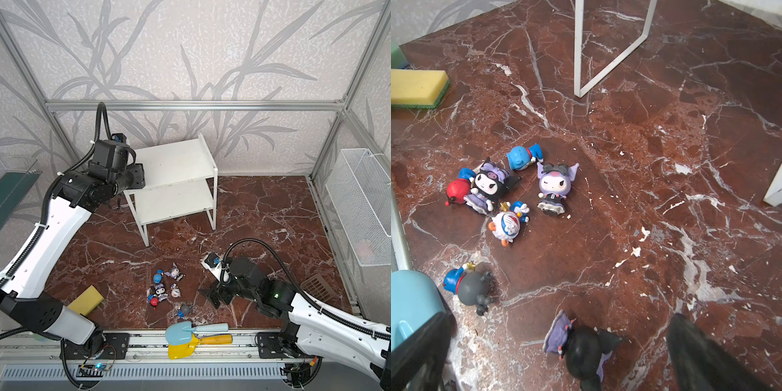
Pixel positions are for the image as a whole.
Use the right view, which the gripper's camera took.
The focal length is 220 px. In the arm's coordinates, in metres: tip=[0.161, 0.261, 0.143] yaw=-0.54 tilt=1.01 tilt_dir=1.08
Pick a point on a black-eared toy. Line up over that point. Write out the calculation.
Black-eared toy: pixel (584, 349)
Spot straight below the gripper: (564, 330)
Gap right in the image ≈ 0.016 m
Gap up in the image ≈ -0.013 m
Image right, in the arm's axes = (cos(yaw), sin(yaw)) = (cos(-0.54), sin(-0.54)) = (0.858, -0.514)
Image up, in the arm's axes = (-sin(yaw), cos(yaw)) = (0.514, 0.858)
Move = gap right · image right + gap up · image up = 0.016 · (0.858, -0.514) + (-0.013) · (0.514, 0.858) = (0.007, -0.019) m
Goal = tip + move = (0.161, 0.261) + (0.007, -0.019) = (0.168, 0.242) m
Distance to move = √(0.007² + (-0.019)²) = 0.02025 m
Lined up already (within 0.02 m)? 0.02025 ≥ 0.02, so no
